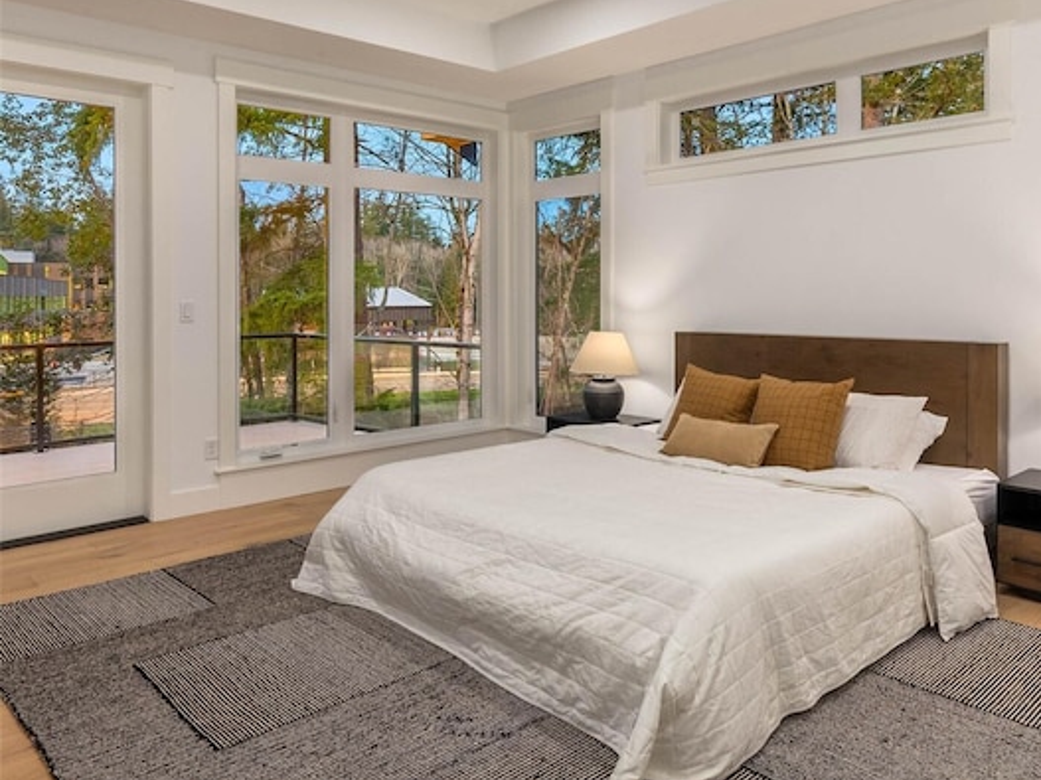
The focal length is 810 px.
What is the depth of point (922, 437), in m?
3.537
